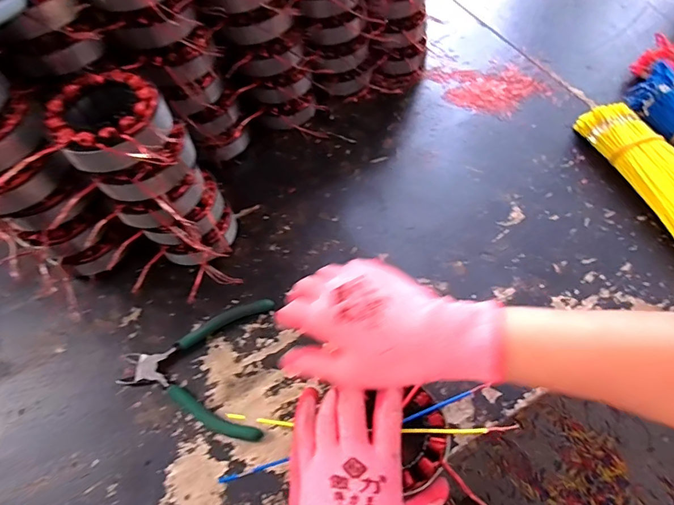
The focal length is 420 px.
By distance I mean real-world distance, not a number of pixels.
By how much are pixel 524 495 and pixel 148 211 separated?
0.860m

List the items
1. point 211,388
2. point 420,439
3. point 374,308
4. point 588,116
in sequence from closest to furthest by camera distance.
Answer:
point 374,308 → point 420,439 → point 211,388 → point 588,116

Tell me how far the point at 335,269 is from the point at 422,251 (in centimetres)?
16.1

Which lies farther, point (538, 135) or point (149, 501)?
point (538, 135)

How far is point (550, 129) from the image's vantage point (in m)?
0.538

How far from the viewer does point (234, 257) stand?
470 millimetres

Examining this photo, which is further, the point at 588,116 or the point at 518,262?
the point at 588,116

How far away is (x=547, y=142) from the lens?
528mm

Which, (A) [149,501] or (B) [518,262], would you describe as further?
(B) [518,262]

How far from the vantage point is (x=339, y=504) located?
0.265 meters

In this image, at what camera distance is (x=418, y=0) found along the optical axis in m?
0.530

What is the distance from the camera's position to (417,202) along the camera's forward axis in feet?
1.604

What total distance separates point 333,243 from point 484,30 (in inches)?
17.21

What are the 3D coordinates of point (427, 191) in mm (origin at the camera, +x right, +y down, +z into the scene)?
(108, -73, 498)

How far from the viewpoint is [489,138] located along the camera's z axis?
53.8cm

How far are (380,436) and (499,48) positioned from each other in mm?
581

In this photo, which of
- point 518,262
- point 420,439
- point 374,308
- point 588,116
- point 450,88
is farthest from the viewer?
point 450,88

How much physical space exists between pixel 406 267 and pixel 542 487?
0.659 m

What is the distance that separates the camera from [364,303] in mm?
284

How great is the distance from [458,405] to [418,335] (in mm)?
148

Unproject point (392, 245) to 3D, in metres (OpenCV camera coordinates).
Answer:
(0.062, -0.008, 0.466)

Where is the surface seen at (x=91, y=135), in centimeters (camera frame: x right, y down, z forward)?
(-18.1, -8.7, 30.8)

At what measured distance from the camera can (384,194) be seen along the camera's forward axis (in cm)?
49.8
